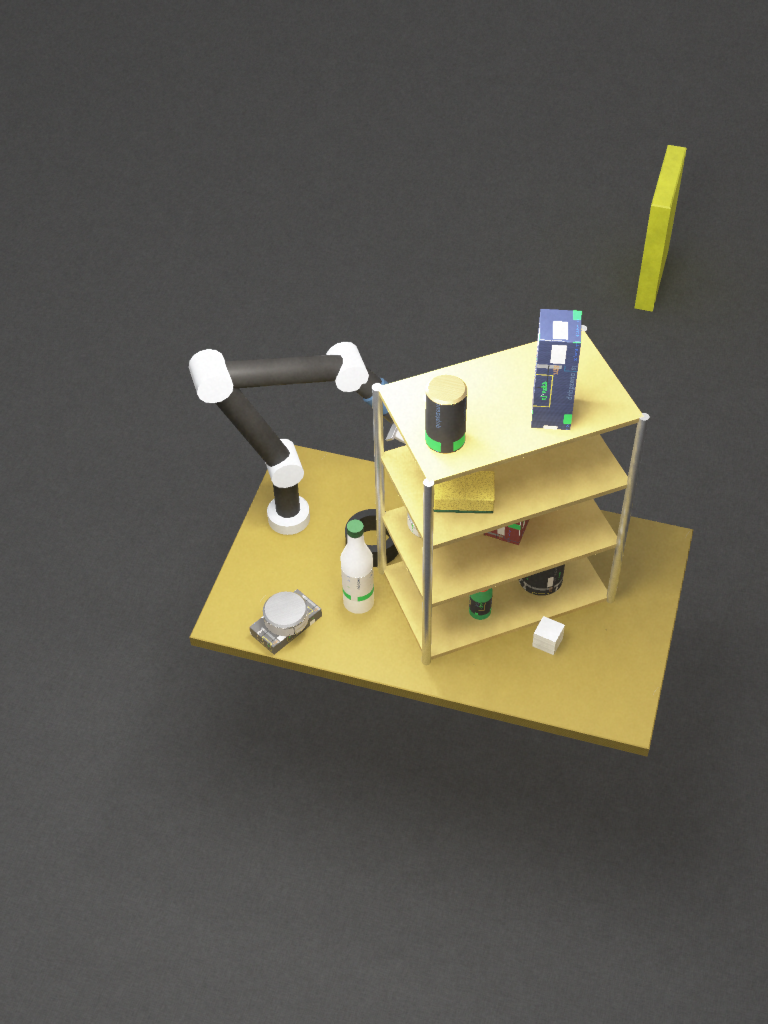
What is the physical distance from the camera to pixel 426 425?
2.251m

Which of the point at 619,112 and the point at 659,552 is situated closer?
the point at 659,552

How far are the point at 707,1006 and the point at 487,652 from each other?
2.967 ft

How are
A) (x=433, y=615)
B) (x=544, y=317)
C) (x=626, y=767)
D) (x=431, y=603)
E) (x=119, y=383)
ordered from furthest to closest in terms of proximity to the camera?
(x=119, y=383) > (x=626, y=767) > (x=433, y=615) > (x=431, y=603) > (x=544, y=317)

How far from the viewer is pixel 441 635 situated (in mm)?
2657

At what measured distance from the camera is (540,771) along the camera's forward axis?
10.544 ft

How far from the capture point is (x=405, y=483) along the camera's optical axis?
2.459 meters

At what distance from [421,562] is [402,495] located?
0.172 metres

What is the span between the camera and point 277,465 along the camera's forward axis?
2.685 m

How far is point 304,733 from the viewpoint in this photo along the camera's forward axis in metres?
3.287

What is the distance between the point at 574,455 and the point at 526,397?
194 mm

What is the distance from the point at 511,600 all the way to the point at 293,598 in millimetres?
420

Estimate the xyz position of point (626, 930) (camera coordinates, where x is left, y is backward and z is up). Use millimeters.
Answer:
(-513, -2969, -885)

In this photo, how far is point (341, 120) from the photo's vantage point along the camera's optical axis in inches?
190.22

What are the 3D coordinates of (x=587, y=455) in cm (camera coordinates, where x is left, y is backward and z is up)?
(-36.1, -249.4, 10.0)

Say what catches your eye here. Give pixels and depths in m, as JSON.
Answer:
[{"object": "block", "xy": [548, 635], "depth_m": 2.613}, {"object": "bottle", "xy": [481, 604], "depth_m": 2.640}]

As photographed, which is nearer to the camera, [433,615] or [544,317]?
[544,317]

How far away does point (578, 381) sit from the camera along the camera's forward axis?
2.377 meters
